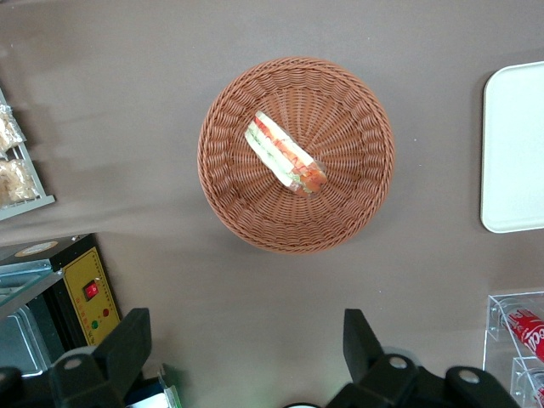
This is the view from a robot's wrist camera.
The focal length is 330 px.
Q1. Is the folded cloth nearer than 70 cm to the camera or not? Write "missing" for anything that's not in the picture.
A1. missing

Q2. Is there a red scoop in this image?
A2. no

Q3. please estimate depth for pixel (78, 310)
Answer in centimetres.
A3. 51.7 cm

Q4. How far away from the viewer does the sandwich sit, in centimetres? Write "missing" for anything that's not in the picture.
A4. 43.9 cm

